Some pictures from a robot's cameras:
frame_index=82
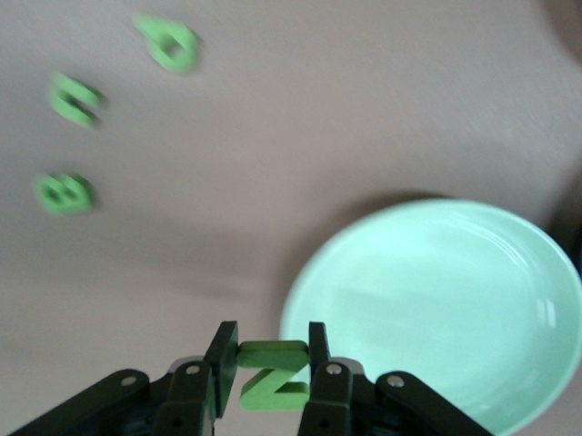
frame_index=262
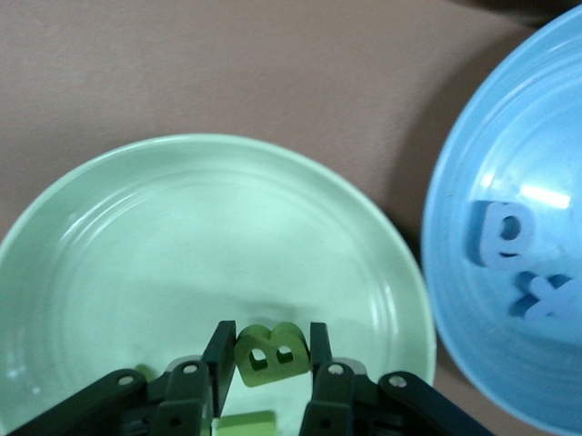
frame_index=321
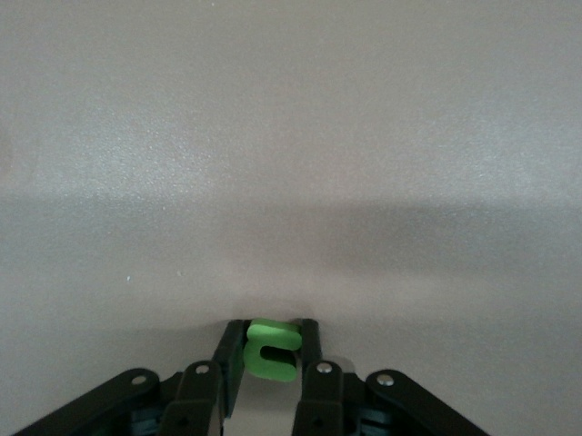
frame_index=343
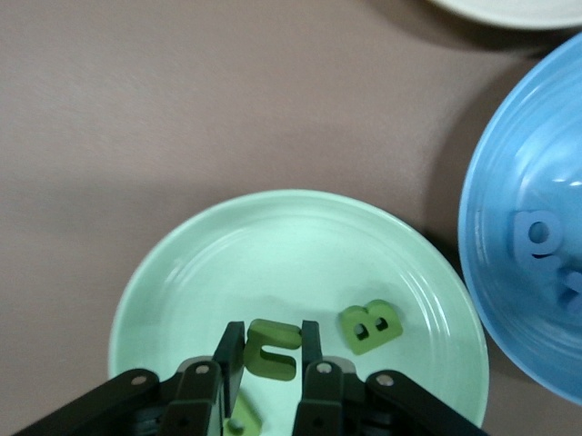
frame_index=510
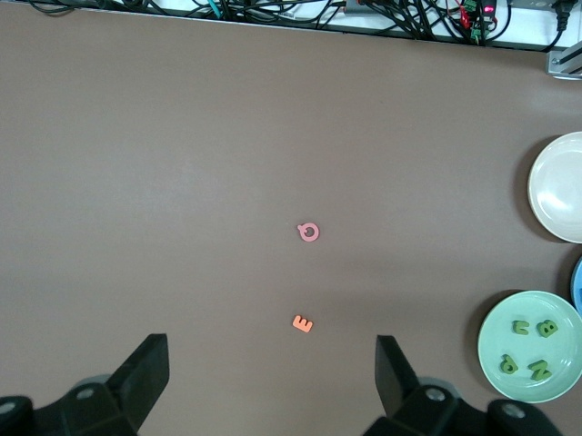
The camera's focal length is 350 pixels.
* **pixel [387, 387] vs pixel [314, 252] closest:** Pixel [387, 387]
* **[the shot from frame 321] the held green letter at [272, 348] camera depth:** 6.1 inches
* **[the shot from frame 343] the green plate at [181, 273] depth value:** 7.7 inches
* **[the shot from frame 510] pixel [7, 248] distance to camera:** 24.0 inches
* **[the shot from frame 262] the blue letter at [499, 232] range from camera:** 6.4 inches
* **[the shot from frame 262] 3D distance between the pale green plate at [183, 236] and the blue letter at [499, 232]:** 5.8 inches
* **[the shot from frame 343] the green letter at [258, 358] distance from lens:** 5.9 inches
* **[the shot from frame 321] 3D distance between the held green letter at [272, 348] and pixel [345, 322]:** 1.4 inches
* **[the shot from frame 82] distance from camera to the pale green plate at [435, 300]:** 9.9 inches
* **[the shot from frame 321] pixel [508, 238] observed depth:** 6.1 inches
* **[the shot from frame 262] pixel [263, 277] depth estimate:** 6.7 inches
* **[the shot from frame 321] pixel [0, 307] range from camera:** 6.3 inches
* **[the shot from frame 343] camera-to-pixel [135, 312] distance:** 7.4 inches
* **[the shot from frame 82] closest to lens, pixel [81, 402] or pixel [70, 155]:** Pixel [81, 402]
